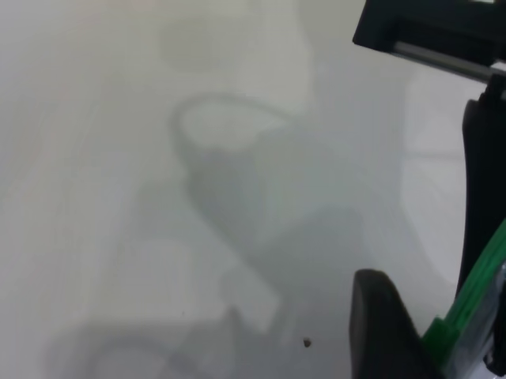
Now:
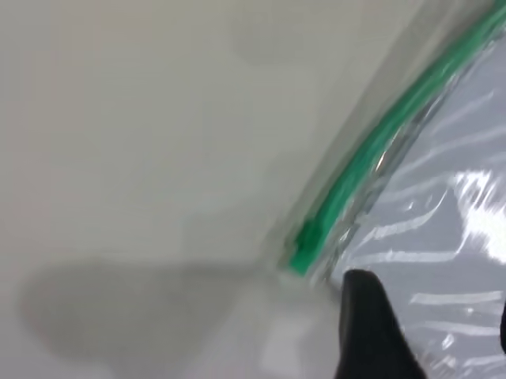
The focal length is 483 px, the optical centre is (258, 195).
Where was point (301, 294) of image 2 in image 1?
out of view
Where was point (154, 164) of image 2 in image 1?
out of view
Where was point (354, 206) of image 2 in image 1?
out of view
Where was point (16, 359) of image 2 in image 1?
out of view
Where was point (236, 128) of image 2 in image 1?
out of view
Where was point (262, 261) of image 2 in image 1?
out of view
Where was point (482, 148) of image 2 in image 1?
out of view
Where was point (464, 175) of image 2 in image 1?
out of view
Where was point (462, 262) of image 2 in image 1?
out of view
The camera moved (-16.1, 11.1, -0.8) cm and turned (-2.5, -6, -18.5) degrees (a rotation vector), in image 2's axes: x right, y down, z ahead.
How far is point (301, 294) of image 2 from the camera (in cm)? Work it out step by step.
Same point in image 1: out of view, so can't triangulate
Depth ≈ 19.7 cm
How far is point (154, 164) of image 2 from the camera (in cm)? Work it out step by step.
Same point in image 1: out of view, so can't triangulate
Depth ≈ 18.9 cm
